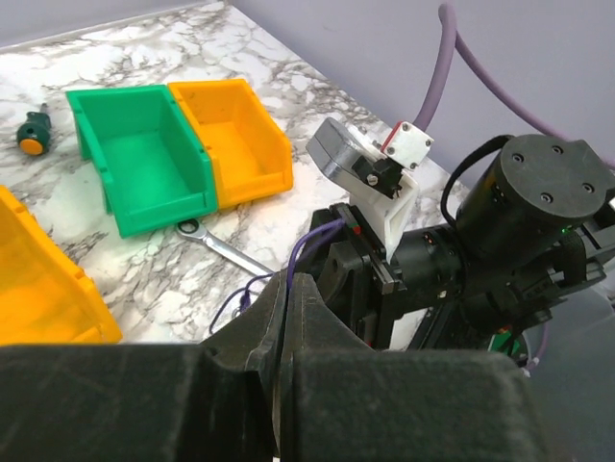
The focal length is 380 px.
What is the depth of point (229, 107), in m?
0.59
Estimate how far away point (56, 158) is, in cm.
47.5
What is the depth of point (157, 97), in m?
0.50
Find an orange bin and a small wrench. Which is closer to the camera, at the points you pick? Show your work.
Orange bin: at (248, 149), depth ≈ 59.4 cm
Small wrench: at (188, 228), depth ≈ 48.3 cm
Compare the depths: 48.3 < 59.4
Closer to the camera: small wrench
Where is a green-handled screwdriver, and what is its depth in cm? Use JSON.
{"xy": [35, 130], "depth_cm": 44.9}
